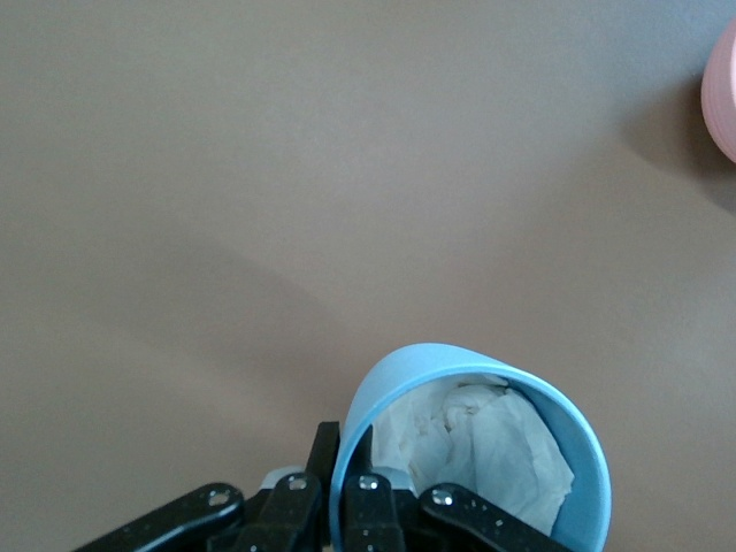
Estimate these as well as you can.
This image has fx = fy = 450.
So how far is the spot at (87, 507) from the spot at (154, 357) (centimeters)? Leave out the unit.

12.1

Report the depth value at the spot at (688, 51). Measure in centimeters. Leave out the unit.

29.9

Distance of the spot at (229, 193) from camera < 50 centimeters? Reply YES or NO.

YES

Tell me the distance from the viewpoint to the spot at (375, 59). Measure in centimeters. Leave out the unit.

29.8

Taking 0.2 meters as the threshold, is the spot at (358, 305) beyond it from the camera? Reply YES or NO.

YES

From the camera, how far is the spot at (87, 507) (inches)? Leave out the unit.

12.5

